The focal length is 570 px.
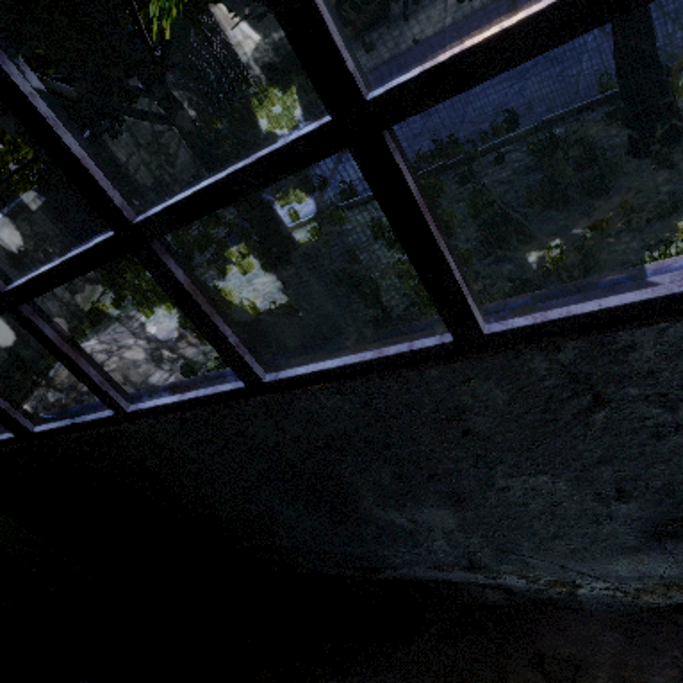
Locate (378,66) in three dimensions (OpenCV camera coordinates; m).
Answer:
(1.00, -8.50, 18.39)

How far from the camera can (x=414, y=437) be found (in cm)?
336

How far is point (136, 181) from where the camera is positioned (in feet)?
61.6

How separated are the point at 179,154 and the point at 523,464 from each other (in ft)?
67.6

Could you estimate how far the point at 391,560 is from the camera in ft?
14.8

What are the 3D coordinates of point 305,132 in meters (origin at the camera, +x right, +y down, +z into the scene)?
(-0.15, -0.80, 2.23)

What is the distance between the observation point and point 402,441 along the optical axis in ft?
11.2

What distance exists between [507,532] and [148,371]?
833 cm

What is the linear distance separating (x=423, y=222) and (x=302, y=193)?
1127 cm

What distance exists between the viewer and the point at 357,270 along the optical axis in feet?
32.1

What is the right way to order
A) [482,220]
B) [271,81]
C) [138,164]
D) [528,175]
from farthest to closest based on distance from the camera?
1. [271,81]
2. [138,164]
3. [528,175]
4. [482,220]

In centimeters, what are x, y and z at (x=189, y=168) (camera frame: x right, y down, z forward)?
(-589, -660, 2136)

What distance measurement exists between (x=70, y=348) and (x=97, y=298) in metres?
13.9

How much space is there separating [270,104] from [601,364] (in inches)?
874

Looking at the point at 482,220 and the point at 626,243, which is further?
the point at 482,220

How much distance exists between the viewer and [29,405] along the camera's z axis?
13.1m

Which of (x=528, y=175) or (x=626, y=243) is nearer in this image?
(x=626, y=243)

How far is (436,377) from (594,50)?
1062 cm

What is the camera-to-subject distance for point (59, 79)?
8256 millimetres

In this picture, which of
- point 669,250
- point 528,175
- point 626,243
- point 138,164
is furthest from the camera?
point 138,164

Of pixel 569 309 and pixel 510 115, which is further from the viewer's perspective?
pixel 510 115

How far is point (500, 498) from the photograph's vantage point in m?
3.58

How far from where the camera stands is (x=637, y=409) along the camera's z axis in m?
2.83
